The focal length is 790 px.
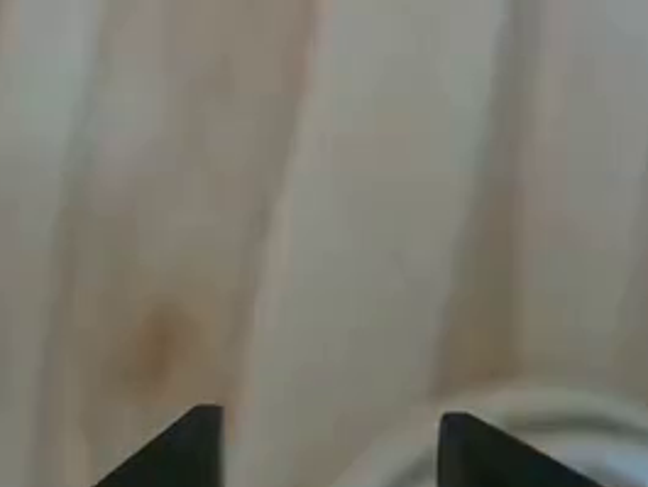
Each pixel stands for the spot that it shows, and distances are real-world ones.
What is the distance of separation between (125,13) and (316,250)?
6.3 centimetres

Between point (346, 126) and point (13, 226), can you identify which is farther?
point (346, 126)

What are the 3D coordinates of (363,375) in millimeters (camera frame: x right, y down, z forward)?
(9, 30, 180)

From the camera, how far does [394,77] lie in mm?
182

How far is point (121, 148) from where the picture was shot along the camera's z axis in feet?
0.519

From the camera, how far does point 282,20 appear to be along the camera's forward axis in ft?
0.562

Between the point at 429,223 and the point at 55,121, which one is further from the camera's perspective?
the point at 429,223

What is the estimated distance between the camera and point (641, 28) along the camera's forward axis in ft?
0.683

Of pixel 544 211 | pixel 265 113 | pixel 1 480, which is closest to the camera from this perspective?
pixel 1 480

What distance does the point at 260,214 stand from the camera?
17.0cm

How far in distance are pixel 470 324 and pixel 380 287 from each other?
0.026 meters

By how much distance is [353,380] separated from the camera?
0.179 m

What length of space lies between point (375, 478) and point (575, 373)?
6.0 centimetres

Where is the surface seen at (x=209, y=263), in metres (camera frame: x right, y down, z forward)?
(-0.024, 0.004, 0.165)

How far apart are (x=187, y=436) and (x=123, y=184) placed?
7.7 cm

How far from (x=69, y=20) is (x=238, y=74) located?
0.116 feet

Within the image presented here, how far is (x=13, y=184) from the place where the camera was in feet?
0.493

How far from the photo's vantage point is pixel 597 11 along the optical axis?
20.3cm

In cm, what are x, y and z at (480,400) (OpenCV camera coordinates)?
(3.7, 3.8, 19.2)

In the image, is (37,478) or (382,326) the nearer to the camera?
(37,478)

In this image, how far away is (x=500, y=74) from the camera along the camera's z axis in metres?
0.192

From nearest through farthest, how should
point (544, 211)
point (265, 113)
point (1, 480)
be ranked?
point (1, 480) → point (265, 113) → point (544, 211)

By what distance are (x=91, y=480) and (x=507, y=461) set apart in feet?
0.325
